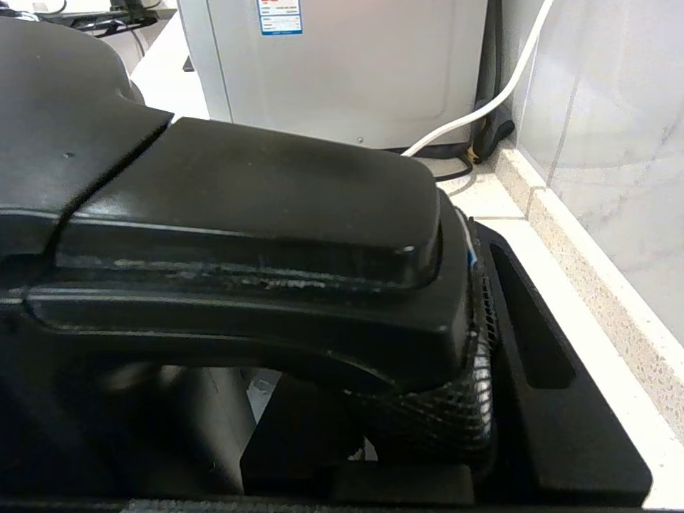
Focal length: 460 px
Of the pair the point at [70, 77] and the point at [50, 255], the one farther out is the point at [70, 77].
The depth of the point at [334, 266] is 0.059 metres.
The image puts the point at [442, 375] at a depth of 0.060 metres.
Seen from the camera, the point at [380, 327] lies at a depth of 0.057 metres.
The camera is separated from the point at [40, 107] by 0.074 metres.
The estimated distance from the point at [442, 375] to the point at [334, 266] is 0.020 metres.
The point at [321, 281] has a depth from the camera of 0.060 metres.
